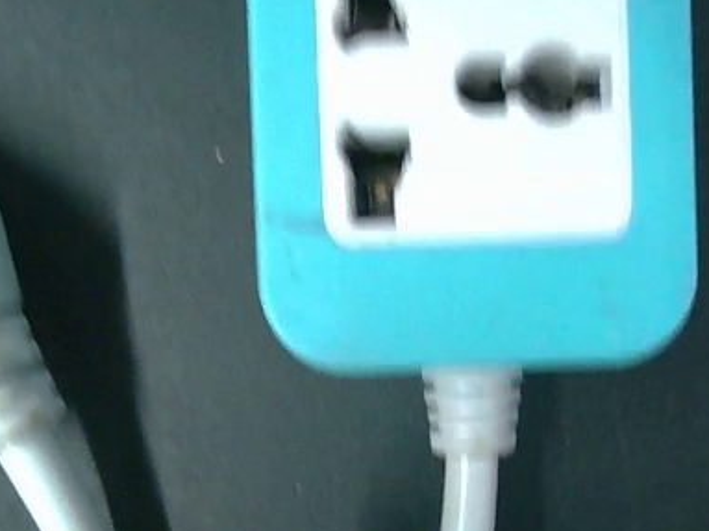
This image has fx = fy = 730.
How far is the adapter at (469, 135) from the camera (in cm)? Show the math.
Real size ≈ 4.8 cm
Opposite edges: (254, 140), (693, 130)
Size in pixels = sqrt((693 - 254)^2 + (140 - 130)^2) = 439 px
Depth = focal length * real size / size in pixels = 730 * 4.8 / 439 = 8.0 cm
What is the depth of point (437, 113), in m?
0.08
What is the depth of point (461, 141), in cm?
7.9
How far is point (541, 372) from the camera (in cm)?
11.0
